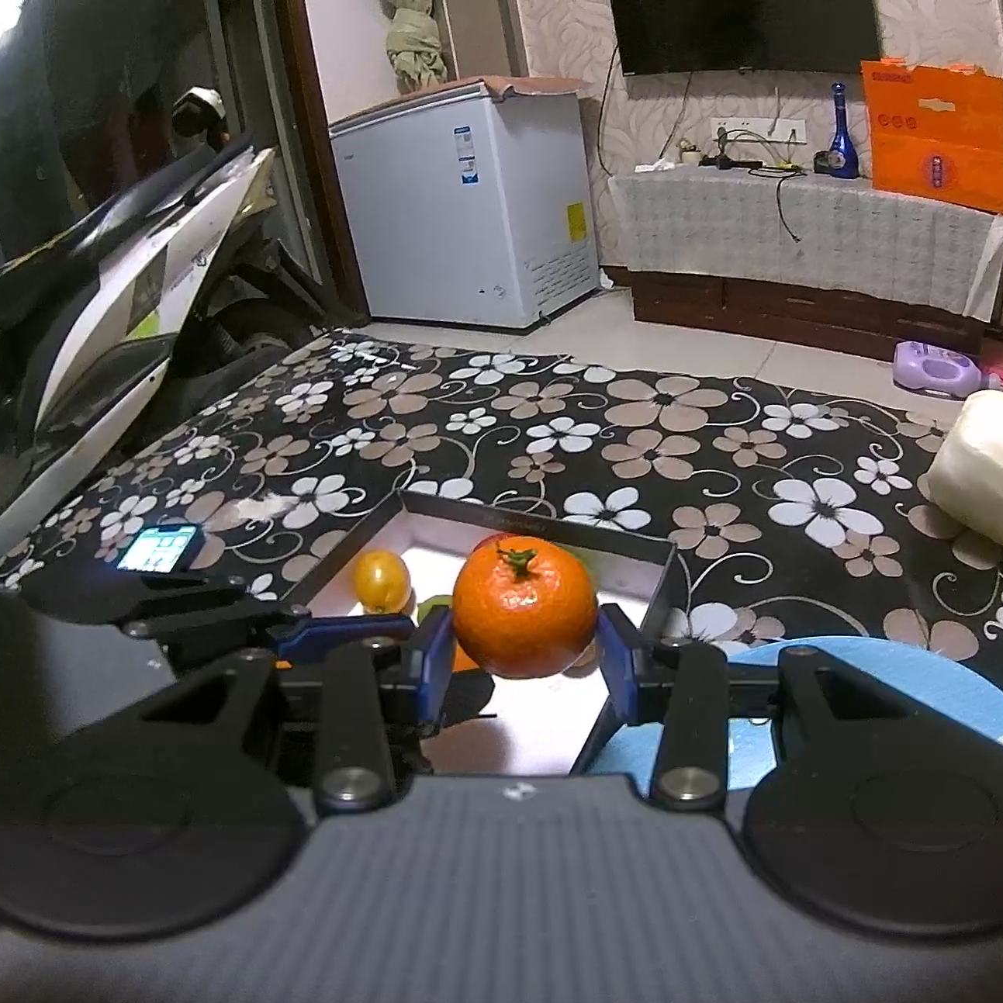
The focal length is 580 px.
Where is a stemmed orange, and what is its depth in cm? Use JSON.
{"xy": [525, 609], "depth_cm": 13.2}
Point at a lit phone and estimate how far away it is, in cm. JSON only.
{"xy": [158, 549], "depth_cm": 38.9}
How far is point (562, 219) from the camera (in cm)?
194.7
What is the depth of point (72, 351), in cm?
84.1
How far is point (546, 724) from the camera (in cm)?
24.5
